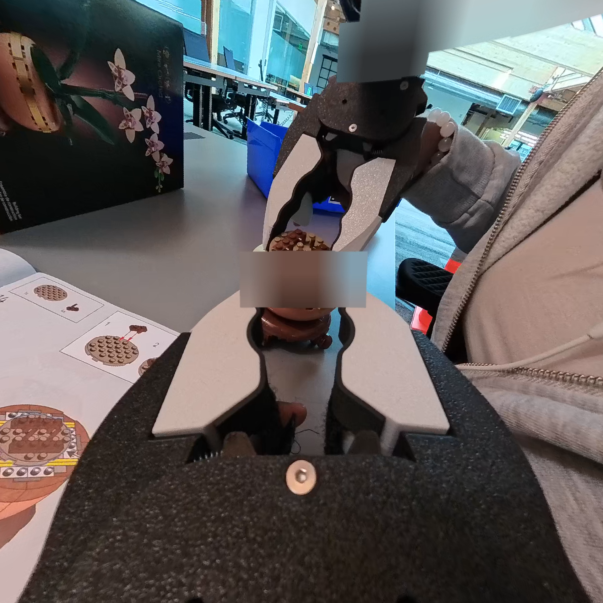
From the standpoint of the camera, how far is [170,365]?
8.0 cm

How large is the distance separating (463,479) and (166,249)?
0.302 m

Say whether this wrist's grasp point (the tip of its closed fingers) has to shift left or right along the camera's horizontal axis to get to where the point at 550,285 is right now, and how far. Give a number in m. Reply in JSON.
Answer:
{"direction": "right", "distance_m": 0.135}

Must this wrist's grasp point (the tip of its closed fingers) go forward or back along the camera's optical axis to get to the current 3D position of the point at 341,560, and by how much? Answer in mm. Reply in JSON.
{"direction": "back", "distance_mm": 104}

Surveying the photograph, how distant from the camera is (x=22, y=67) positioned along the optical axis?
0.637ft

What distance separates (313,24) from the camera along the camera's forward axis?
4953 mm

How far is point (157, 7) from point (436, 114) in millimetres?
5885

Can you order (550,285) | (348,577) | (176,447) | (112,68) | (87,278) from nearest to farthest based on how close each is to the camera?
1. (348,577)
2. (176,447)
3. (550,285)
4. (87,278)
5. (112,68)

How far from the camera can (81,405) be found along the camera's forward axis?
0.471ft

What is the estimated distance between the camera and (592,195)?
15.0 cm

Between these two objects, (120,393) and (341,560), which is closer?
(341,560)

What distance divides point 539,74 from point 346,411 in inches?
277.23

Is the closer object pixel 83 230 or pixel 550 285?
pixel 550 285

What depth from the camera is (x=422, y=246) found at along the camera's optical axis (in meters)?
2.649

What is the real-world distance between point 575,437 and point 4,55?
401 mm

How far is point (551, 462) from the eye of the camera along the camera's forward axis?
0.362 feet

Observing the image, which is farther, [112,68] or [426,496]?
[112,68]

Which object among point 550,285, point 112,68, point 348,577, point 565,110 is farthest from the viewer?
point 112,68

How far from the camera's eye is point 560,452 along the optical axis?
0.105m

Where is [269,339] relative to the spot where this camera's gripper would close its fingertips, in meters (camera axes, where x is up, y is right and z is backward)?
(-0.042, -0.027, -0.071)

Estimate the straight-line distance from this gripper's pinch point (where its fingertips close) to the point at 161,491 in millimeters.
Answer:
109

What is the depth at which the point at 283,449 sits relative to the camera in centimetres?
15.5

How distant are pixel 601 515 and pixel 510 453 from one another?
85 mm

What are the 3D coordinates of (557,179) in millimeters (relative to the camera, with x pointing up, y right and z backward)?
(78, 164, -162)

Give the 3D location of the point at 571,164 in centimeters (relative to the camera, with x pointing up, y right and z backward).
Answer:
(8.4, 16.6, -15.6)

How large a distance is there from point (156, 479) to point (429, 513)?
0.054 meters

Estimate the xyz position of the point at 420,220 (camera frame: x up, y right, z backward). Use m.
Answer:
(1.057, 1.564, -3.319)
